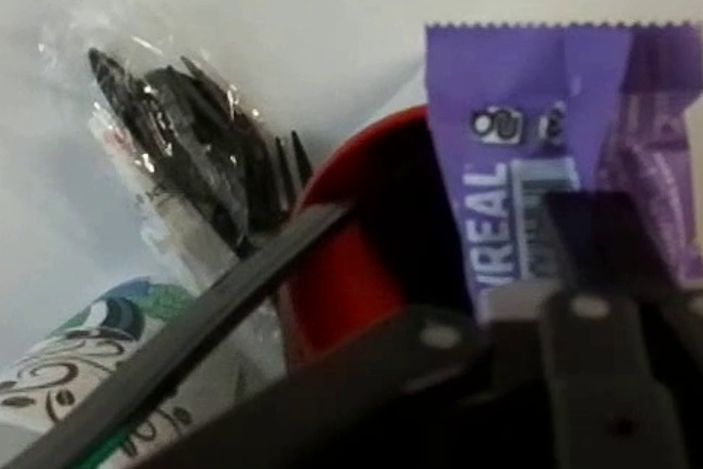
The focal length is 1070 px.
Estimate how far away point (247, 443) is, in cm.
9.9
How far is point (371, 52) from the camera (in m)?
0.332
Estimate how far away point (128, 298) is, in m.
0.340
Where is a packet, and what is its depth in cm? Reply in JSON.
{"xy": [559, 99], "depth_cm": 16.8}
